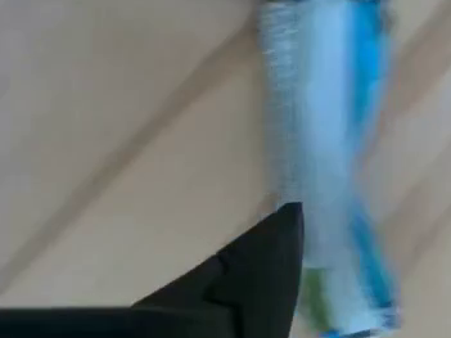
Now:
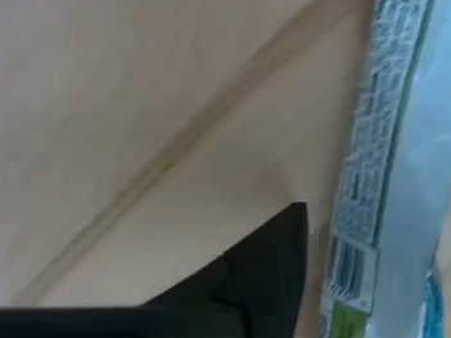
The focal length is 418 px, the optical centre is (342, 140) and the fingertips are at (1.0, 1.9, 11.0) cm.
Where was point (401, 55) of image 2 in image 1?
[291, 72]
